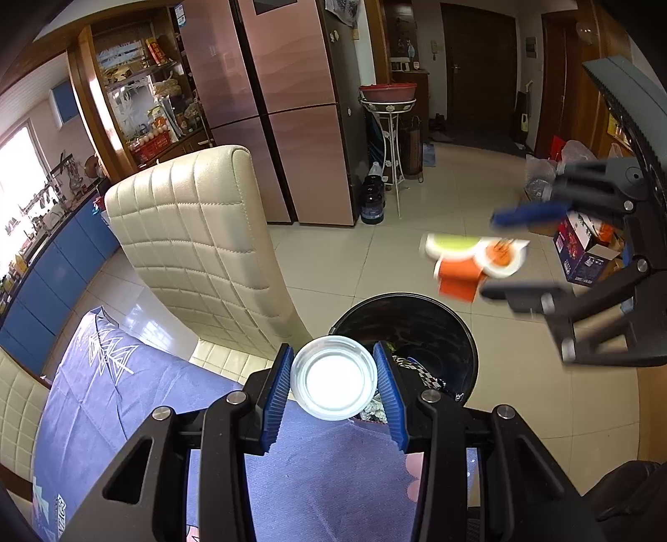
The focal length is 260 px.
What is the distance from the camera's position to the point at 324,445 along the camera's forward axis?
206 millimetres

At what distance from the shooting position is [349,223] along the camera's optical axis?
1607 millimetres

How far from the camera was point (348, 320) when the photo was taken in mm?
392

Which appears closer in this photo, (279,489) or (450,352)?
(279,489)

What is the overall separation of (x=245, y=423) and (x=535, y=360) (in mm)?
1278

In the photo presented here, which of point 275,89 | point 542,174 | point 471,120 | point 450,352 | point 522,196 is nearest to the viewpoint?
point 450,352

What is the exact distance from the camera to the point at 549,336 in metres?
0.900

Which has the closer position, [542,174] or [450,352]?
[450,352]

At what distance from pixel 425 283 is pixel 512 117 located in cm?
319.4

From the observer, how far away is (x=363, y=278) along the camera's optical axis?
52.64 inches

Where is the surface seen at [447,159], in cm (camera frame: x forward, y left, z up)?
(224.3, -114.3, 114.0)

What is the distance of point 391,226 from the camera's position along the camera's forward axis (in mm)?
1596

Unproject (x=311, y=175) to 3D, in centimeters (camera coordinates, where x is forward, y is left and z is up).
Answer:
(140.9, 12.8, 55.0)

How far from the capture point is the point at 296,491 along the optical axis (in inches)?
6.82

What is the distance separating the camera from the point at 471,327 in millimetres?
1038

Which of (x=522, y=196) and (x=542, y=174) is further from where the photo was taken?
(x=522, y=196)

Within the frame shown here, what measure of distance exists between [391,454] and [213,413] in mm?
199

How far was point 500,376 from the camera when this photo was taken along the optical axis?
0.851 meters

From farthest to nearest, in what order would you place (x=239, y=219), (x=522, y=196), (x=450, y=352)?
(x=522, y=196) → (x=450, y=352) → (x=239, y=219)

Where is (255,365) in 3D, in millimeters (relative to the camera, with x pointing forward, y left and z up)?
(605, 199, -240)

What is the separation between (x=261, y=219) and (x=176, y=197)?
133 mm

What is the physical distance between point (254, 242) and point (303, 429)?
0.220m

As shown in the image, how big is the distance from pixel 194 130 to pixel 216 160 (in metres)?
1.804
